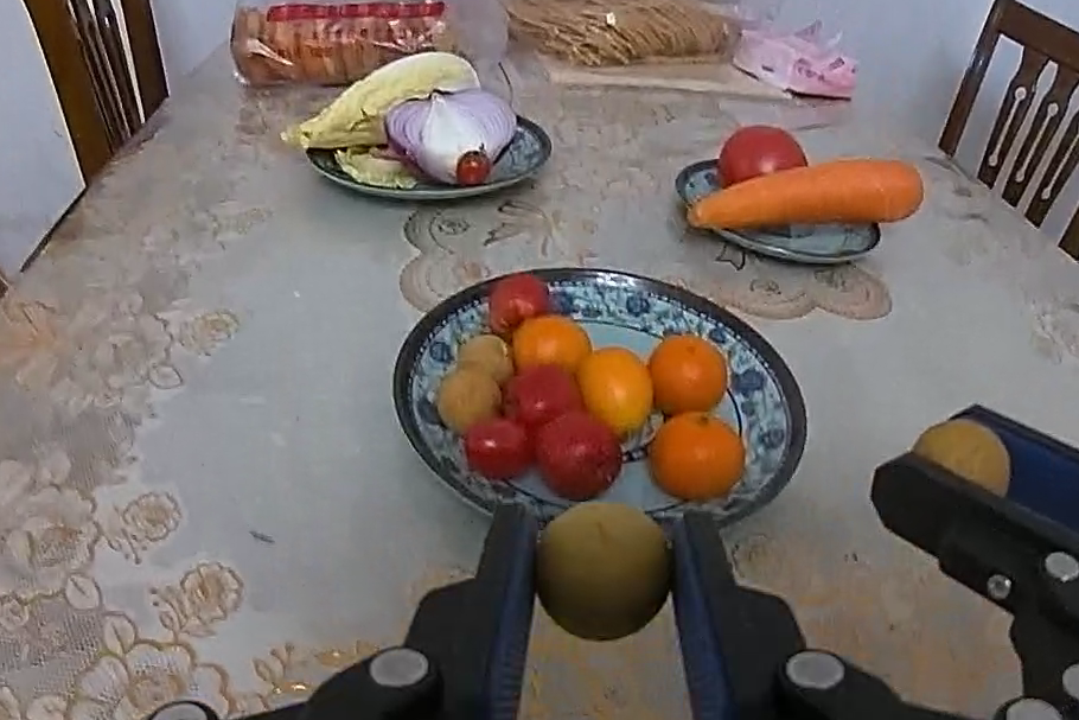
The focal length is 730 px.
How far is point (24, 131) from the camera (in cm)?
106.7
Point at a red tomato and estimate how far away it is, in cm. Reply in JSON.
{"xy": [754, 152], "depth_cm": 47.4}
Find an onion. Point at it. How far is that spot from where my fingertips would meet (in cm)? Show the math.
Where the fingertips would meet: at (592, 534), depth ≈ 13.1 cm
Onion: at (451, 135), depth ≈ 44.1 cm
Forward = object depth − fingertip depth = 44.1 − 13.1 = 31.0 cm
Right of the fingertips ≈ -9.0 cm
Down from the fingertips ≈ -16.7 cm
Total distance = √(forward² + right² + down²) = √(31.0² + (-9.0)² + (-16.7)²) = 36.3 cm
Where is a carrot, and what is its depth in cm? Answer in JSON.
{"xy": [840, 189], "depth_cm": 44.7}
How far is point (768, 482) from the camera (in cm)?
27.4
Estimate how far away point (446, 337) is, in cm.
32.6
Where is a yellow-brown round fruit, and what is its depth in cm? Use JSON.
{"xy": [602, 564], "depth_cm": 10.9}
